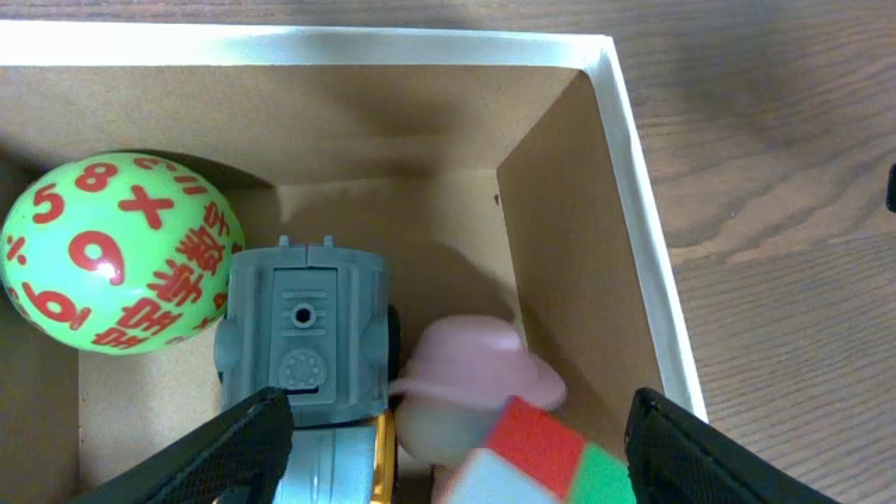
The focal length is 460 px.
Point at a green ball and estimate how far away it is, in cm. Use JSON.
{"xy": [119, 252], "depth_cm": 12.2}
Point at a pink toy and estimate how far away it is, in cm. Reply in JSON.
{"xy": [469, 371], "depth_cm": 15.2}
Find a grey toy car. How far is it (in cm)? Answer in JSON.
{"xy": [303, 343], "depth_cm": 12.5}
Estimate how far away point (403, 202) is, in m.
0.21
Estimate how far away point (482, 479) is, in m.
0.12
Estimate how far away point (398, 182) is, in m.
0.21
